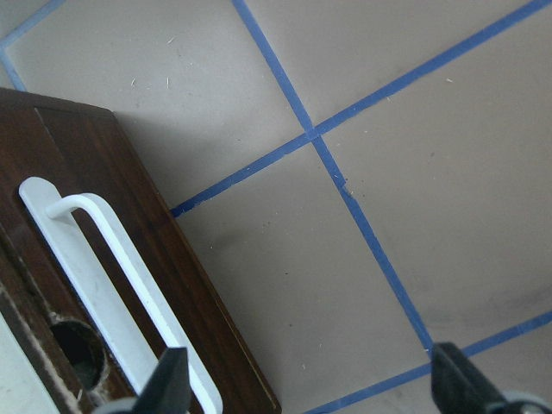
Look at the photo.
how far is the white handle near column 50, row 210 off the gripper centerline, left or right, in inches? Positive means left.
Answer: +5.7
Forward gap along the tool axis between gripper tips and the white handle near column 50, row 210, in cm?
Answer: 7.6
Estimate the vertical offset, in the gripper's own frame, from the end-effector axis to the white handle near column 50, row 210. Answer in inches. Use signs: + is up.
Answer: +1.9
